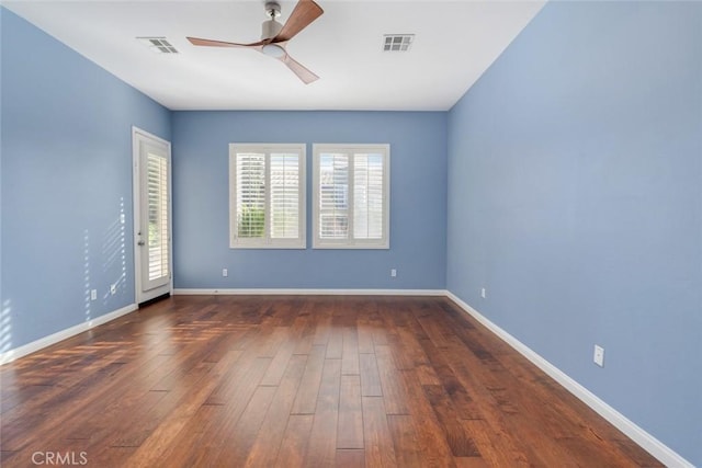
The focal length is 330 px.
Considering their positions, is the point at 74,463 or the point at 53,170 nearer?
the point at 74,463

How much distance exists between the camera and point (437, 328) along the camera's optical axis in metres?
3.76

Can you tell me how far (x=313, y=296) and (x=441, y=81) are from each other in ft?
12.0

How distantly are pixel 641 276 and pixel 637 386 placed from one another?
612mm

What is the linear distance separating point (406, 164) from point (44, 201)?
15.0 ft

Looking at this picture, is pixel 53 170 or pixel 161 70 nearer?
pixel 53 170

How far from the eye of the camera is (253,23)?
9.63 feet

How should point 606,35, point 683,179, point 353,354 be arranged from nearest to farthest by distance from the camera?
point 683,179, point 606,35, point 353,354

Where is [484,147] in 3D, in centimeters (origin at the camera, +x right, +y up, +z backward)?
(161, 105, -394)

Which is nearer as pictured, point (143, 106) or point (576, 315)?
point (576, 315)

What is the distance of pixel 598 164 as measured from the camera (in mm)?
2123

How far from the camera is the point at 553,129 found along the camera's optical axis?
8.48 ft

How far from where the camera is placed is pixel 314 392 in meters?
2.34

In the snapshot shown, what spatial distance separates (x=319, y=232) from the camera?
17.7 feet

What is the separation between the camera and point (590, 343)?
2.17 m

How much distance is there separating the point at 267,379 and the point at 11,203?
272 cm

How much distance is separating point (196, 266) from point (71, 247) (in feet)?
6.74

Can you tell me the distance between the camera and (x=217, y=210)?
5406 millimetres

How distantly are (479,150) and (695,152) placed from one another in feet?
8.71

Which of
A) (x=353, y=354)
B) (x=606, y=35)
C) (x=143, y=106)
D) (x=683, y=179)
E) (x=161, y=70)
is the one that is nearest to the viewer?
(x=683, y=179)

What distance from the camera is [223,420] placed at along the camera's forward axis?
2.01m

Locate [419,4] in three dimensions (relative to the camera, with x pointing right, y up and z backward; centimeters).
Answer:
(56, 189, -268)

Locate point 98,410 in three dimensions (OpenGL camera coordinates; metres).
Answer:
(-1.65, -1.15, -2.12)
